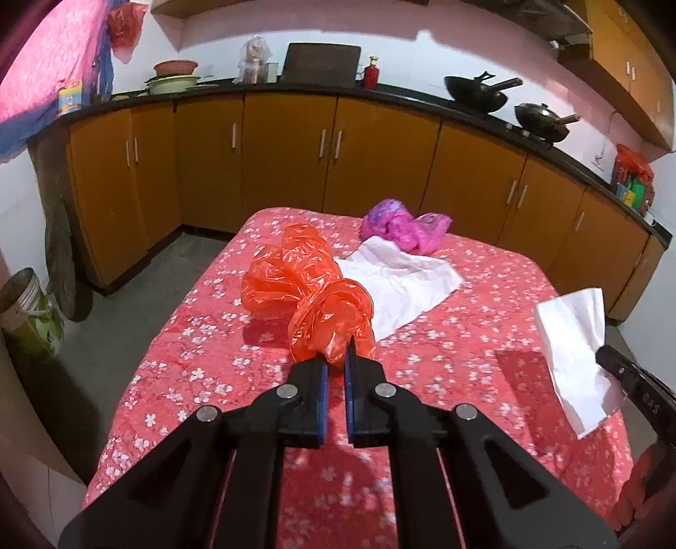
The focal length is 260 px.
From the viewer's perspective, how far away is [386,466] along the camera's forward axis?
13.8cm

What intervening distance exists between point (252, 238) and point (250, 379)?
0.22 metres

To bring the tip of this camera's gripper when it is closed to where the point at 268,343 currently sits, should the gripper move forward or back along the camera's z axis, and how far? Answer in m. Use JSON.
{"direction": "forward", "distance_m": 0.083}

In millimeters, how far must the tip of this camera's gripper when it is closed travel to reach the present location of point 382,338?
114

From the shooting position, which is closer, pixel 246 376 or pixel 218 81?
pixel 246 376

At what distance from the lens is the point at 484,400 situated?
0.605 ft

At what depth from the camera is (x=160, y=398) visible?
5.77 inches

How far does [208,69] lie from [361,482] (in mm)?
2029

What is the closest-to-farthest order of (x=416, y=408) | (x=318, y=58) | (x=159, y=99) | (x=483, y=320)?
(x=416, y=408) < (x=483, y=320) < (x=159, y=99) < (x=318, y=58)

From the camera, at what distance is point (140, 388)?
0.482 ft

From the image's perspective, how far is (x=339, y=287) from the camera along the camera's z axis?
0.13 metres

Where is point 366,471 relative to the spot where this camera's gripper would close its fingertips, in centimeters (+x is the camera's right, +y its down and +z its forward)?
(1.9, 9.5, 0.3)

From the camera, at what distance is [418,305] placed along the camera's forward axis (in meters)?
0.27

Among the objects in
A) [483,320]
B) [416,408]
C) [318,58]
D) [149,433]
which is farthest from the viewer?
[318,58]

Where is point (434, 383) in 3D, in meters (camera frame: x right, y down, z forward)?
(0.084, 0.094, 0.199)

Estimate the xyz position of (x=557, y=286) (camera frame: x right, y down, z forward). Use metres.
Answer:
(1.181, 0.066, 1.021)

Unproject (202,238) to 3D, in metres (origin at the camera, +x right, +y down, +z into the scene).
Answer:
(-0.727, -0.193, 1.262)

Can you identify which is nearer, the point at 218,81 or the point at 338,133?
the point at 338,133

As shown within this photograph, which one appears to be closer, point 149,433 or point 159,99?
point 149,433

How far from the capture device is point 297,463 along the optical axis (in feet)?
0.44

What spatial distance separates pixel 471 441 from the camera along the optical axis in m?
0.05

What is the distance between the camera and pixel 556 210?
82.0 cm

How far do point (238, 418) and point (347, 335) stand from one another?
0.06m

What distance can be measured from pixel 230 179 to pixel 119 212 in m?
0.52

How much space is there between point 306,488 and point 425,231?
0.34 metres

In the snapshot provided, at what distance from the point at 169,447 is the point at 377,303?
0.24m

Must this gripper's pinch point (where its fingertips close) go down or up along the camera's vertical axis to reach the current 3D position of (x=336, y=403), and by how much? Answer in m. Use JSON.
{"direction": "down", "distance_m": 0.061}
